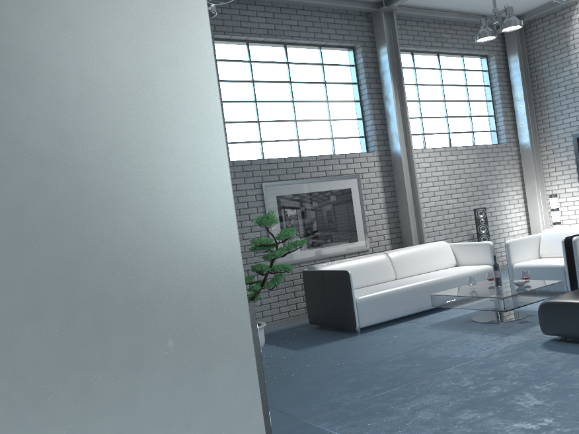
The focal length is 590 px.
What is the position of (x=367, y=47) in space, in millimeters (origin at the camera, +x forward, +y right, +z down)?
(8030, 1068, -2332)

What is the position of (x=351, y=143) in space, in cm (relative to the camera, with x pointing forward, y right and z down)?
(802, 86, -101)

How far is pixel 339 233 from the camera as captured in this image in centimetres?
752

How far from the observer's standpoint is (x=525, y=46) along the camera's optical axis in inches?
371

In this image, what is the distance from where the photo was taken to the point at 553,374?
380 cm

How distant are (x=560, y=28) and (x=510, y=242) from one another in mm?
4175

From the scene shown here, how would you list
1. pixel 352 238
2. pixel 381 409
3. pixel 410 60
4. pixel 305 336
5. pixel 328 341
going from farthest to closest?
pixel 410 60 > pixel 352 238 > pixel 305 336 > pixel 328 341 > pixel 381 409

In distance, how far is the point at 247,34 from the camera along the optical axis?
23.1 ft

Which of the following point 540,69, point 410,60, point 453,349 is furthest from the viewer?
point 540,69

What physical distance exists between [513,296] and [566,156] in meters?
4.85

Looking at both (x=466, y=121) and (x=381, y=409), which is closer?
(x=381, y=409)

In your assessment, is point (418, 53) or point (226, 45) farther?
point (418, 53)

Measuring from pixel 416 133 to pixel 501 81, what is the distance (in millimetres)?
2029

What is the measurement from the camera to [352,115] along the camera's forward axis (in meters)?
8.06

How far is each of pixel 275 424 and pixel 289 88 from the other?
4918 mm

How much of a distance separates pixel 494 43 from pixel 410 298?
5302mm

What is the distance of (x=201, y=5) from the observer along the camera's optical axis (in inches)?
7.4

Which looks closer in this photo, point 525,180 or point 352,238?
point 352,238

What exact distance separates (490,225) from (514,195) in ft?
2.58

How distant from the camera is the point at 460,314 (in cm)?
618

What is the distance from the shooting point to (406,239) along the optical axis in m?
7.89

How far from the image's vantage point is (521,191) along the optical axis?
9551 mm

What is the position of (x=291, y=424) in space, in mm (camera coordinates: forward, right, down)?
(3567, 11, 1265)
